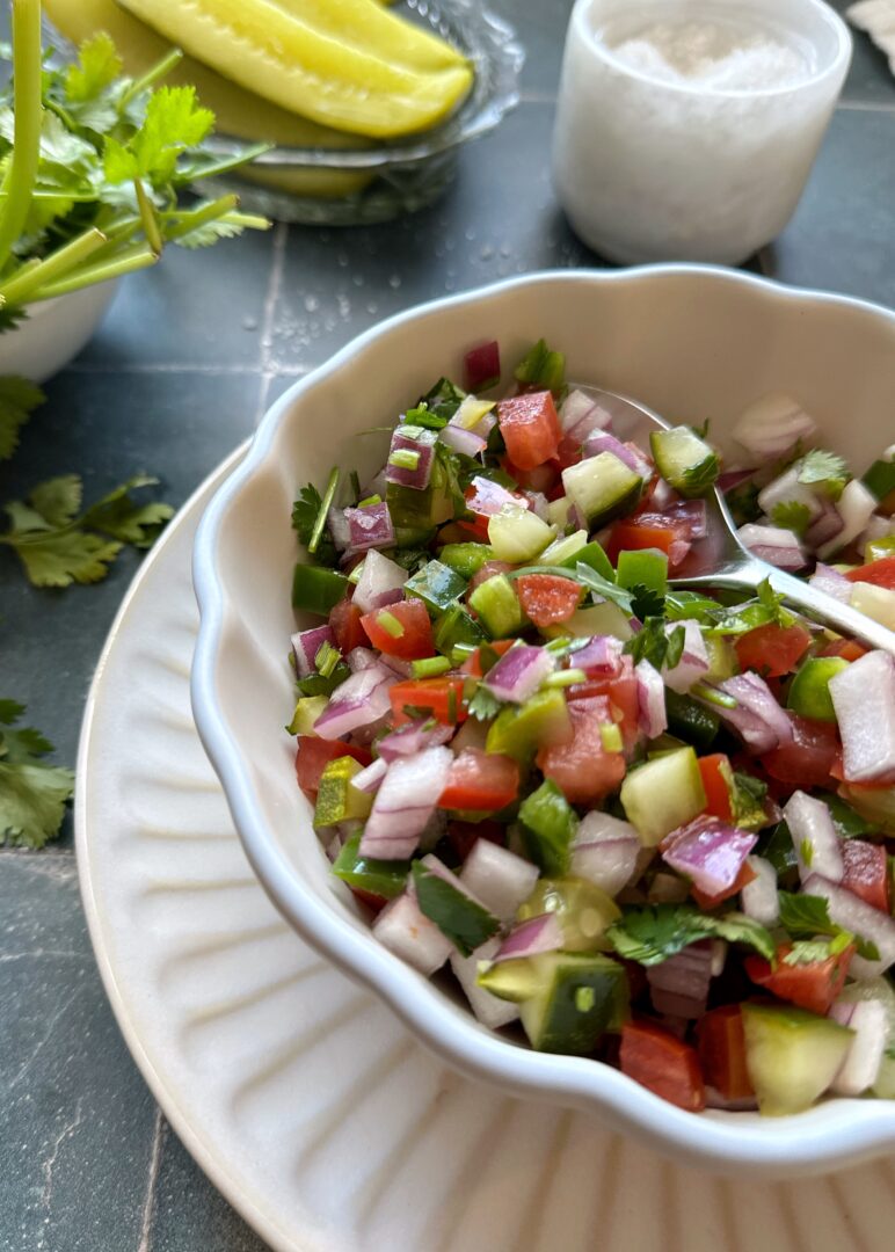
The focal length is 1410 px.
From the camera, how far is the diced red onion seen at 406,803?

18.6 cm.

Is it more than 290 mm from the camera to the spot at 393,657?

Nope.

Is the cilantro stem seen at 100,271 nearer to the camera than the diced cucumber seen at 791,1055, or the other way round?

The diced cucumber.

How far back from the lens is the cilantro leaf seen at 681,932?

18.1 cm.

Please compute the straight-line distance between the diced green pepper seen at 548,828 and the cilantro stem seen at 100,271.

14.7 cm.

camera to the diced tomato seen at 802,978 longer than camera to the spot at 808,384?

Nope.

